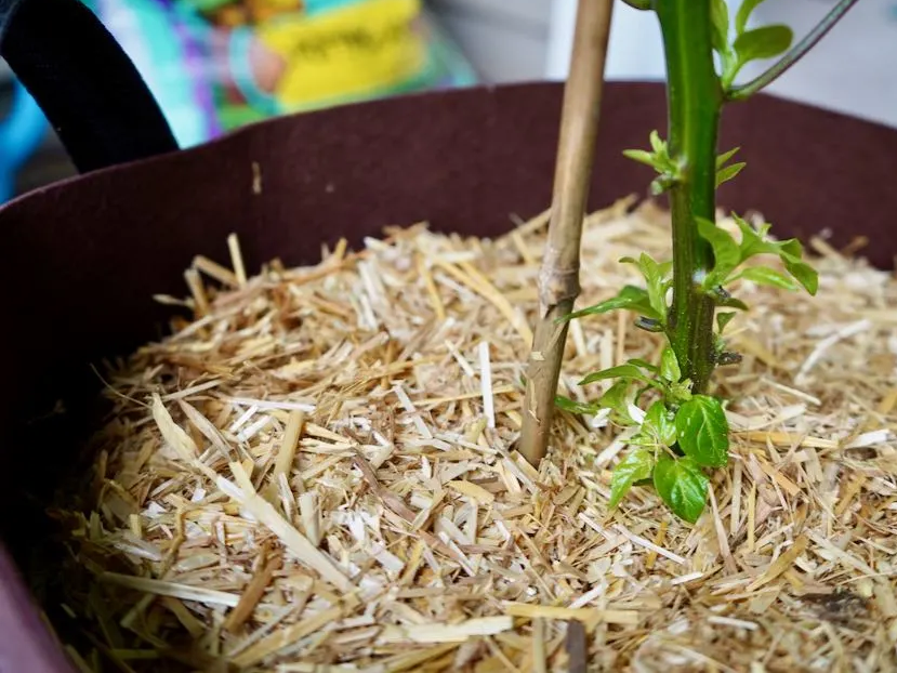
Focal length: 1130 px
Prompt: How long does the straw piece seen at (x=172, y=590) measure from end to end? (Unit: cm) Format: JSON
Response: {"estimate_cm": 4.4}

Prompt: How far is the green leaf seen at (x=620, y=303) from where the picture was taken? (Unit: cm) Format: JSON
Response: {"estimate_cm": 35.7}

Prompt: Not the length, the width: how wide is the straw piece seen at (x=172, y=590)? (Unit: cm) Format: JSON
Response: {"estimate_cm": 0.4}

